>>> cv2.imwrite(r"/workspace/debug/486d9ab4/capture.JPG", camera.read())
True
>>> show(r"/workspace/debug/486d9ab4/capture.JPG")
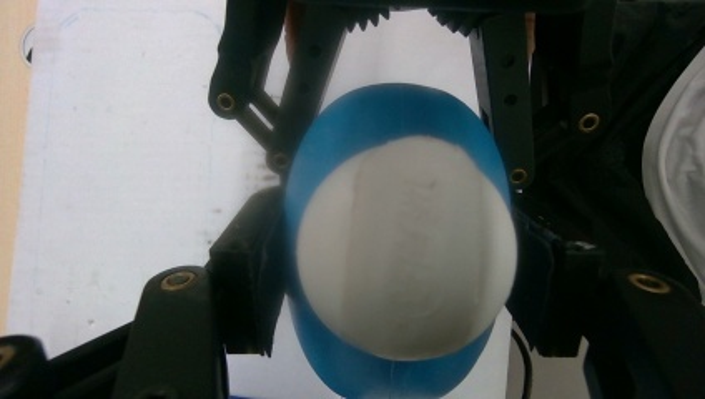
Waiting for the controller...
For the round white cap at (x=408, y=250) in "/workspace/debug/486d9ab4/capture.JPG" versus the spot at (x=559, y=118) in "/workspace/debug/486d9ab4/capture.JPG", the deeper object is the spot at (x=559, y=118) in "/workspace/debug/486d9ab4/capture.JPG".
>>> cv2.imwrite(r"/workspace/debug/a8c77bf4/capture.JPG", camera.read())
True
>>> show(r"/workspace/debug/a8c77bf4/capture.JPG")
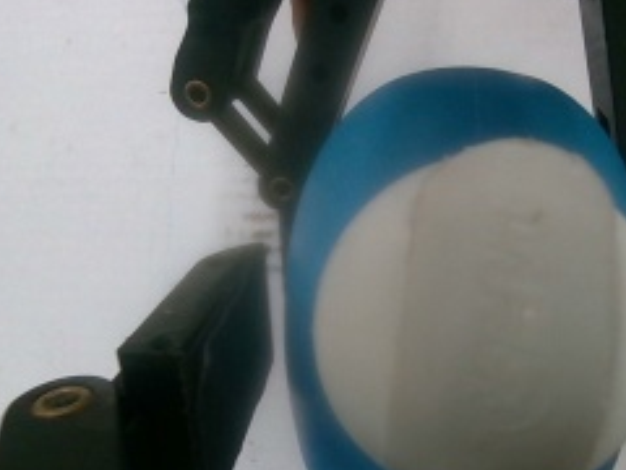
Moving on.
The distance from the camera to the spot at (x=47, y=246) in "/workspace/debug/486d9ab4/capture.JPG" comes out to fourteen inches.
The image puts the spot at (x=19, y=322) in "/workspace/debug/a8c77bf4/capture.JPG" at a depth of fifteen inches.
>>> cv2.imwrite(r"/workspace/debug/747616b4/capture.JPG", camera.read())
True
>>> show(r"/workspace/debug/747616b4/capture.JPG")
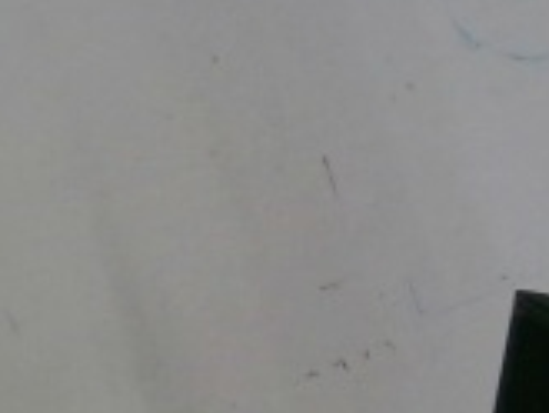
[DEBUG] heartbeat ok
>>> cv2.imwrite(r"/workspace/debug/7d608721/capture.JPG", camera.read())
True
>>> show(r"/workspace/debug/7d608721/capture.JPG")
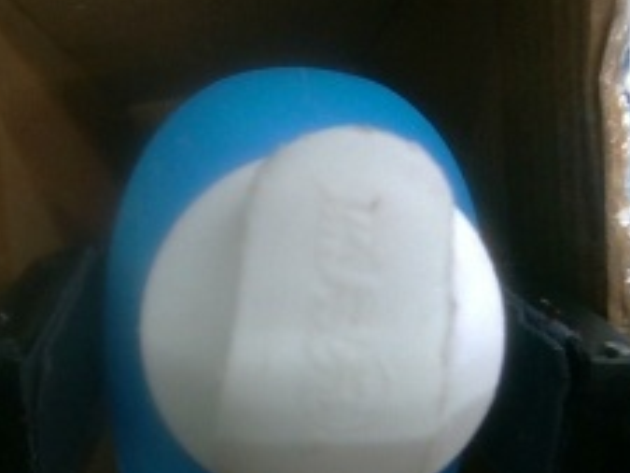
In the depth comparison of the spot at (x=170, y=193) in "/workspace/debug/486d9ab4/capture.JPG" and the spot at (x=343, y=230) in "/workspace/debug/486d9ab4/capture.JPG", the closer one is the spot at (x=343, y=230) in "/workspace/debug/486d9ab4/capture.JPG".
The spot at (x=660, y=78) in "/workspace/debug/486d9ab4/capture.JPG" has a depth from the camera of sixteen inches.
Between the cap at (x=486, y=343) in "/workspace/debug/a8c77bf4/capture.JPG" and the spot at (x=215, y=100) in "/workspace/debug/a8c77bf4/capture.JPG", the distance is three inches.
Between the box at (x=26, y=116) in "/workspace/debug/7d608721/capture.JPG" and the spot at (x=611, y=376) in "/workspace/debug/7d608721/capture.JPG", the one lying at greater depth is the box at (x=26, y=116) in "/workspace/debug/7d608721/capture.JPG".
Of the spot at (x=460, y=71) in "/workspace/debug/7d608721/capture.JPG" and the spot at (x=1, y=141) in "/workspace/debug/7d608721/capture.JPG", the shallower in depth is the spot at (x=1, y=141) in "/workspace/debug/7d608721/capture.JPG".
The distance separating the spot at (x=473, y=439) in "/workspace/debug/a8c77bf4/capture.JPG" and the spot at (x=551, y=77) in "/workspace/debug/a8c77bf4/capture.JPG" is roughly thirteen inches.
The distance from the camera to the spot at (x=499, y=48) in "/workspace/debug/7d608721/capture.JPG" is five inches.
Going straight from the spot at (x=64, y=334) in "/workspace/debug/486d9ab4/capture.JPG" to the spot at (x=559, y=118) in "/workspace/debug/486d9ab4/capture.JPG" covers eighteen inches.
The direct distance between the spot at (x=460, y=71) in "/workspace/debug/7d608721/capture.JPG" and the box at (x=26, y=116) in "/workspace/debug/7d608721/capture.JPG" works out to four inches.
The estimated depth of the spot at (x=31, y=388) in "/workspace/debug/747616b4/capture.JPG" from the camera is nine inches.
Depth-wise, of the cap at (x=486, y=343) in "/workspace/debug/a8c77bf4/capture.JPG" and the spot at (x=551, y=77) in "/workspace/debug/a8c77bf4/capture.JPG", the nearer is the cap at (x=486, y=343) in "/workspace/debug/a8c77bf4/capture.JPG".
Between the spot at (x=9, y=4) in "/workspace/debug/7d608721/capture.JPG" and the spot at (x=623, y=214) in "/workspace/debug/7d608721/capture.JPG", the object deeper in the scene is the spot at (x=9, y=4) in "/workspace/debug/7d608721/capture.JPG".
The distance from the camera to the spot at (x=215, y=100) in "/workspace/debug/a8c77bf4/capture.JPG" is four inches.
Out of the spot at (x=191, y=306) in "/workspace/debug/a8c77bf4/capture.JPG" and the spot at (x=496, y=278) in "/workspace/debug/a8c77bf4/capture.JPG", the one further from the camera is the spot at (x=191, y=306) in "/workspace/debug/a8c77bf4/capture.JPG".
